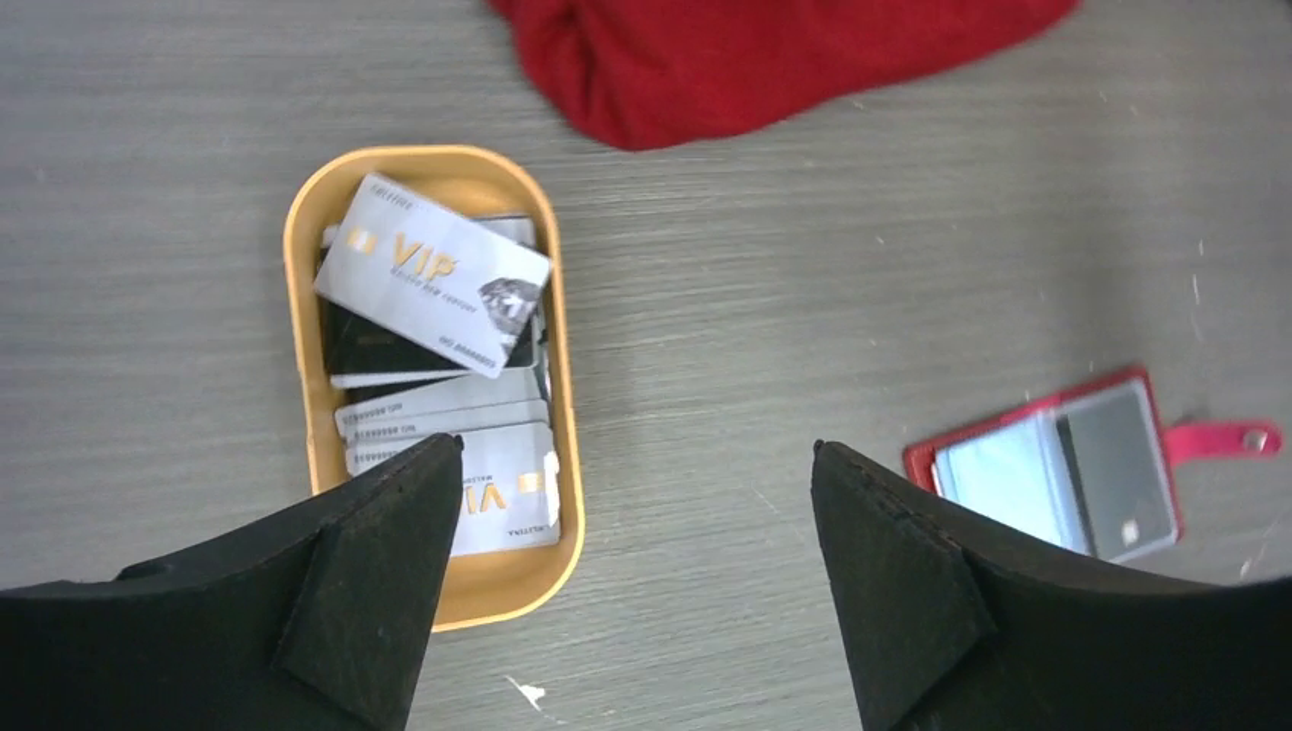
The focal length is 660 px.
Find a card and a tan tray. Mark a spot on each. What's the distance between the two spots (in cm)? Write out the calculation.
Card: pixel (424, 273), depth ≈ 26.6 cm
Tan tray: pixel (500, 585), depth ≈ 28.5 cm
Offset in the image plane ≈ 13.5 cm
Depth offset = 28.5 - 26.6 = 1.9 cm
Total distance = sqrt(offset in the image plane^2 + depth offset^2) = sqrt(13.5^2 + 1.9^2) = 13.6 cm
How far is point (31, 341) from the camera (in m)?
0.27
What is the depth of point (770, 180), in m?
0.33
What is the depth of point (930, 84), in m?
0.34
